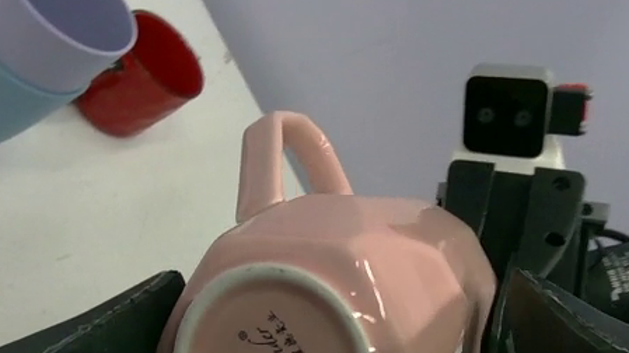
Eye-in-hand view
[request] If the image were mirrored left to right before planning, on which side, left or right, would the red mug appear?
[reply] right
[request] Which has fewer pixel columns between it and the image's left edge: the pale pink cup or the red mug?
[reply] the red mug
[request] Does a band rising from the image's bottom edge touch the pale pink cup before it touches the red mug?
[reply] yes
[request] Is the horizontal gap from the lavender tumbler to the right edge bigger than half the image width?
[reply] yes
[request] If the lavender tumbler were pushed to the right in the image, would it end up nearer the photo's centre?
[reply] yes
